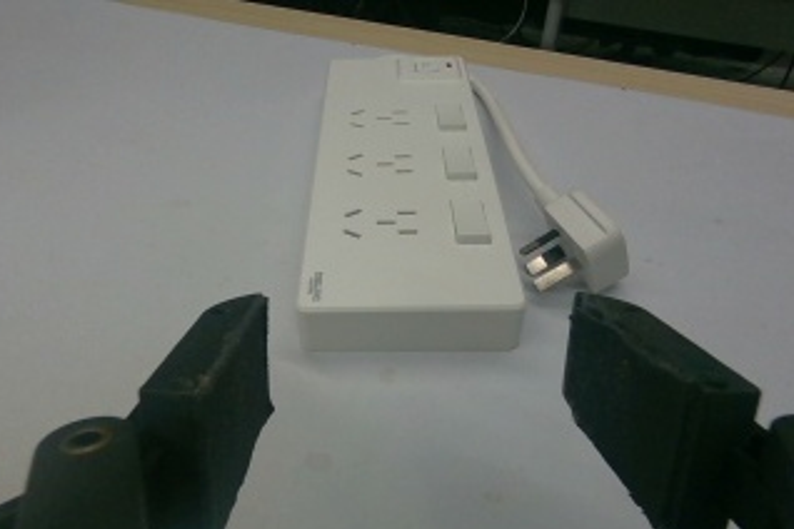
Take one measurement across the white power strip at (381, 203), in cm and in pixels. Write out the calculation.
Physical size ≈ 8.2 cm
Opposite edges: (313, 203), (498, 203)
Size in the image = 498 - 313 = 185 px
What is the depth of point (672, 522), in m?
0.07
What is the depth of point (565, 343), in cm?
21.6
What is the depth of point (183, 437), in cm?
6.9
